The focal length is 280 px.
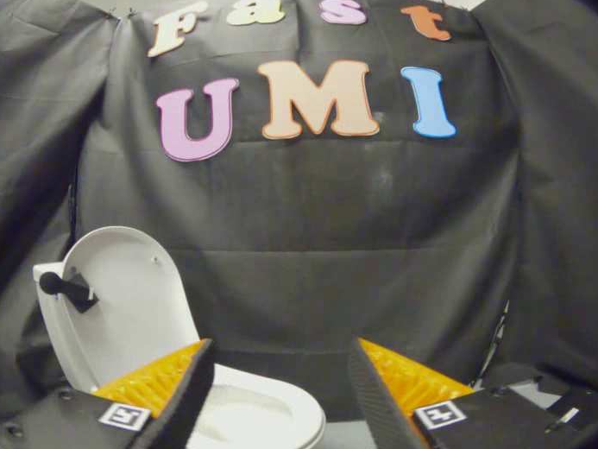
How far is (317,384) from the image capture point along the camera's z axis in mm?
820

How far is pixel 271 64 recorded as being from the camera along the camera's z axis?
2.514ft

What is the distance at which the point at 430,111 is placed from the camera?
751mm

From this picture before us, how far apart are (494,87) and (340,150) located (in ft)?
2.235

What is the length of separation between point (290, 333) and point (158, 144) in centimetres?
83.4

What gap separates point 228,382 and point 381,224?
628 millimetres

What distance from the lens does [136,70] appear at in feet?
2.654

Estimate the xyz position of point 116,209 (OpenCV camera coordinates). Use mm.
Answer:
(-626, -66, 831)

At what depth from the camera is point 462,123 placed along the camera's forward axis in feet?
2.454

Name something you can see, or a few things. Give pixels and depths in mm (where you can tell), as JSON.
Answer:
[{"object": "bowl", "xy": [257, 422], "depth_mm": 424}, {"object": "cloth wall", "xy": [333, 242], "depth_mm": 818}, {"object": "raised toilet lid", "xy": [126, 301]}]

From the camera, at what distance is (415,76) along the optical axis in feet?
2.432

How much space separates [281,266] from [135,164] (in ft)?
2.095

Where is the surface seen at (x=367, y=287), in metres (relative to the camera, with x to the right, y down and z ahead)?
(0.207, 0.214, 0.815)

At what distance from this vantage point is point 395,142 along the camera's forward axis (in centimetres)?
77.6

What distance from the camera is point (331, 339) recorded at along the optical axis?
820 millimetres
